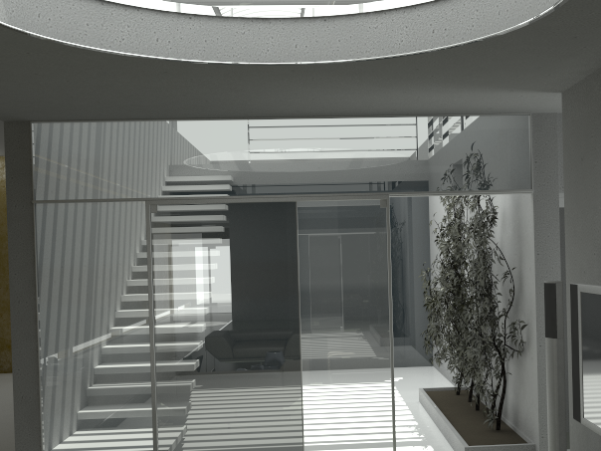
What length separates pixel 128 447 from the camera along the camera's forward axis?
260 inches

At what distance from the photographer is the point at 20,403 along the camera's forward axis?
662cm

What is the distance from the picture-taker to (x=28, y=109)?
20.2ft

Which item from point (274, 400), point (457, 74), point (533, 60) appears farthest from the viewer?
point (274, 400)

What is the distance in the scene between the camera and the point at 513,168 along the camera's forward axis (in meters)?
6.61

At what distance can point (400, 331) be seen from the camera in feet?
41.6

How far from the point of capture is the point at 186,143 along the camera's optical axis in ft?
21.8

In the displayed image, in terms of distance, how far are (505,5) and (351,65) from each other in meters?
1.03

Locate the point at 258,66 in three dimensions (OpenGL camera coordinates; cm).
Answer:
(-22, 86, -488)

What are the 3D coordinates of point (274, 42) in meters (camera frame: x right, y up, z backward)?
(-0.14, 0.97, -4.79)

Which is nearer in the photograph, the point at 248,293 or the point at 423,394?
the point at 248,293

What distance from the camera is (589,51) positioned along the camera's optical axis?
15.0 ft

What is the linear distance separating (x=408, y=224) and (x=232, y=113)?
21.7 feet

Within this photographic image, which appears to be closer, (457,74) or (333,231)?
(457,74)

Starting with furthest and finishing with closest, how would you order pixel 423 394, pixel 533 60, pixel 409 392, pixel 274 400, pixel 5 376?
pixel 5 376, pixel 409 392, pixel 423 394, pixel 274 400, pixel 533 60

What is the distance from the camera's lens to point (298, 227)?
6.59 metres

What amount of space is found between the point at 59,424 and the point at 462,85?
3800 millimetres

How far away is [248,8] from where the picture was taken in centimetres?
475

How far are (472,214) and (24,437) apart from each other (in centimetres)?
493

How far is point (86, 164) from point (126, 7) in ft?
7.62

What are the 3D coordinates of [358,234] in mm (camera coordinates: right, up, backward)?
(436, -67, -6575)

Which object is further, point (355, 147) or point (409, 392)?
point (409, 392)

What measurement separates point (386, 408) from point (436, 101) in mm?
2294
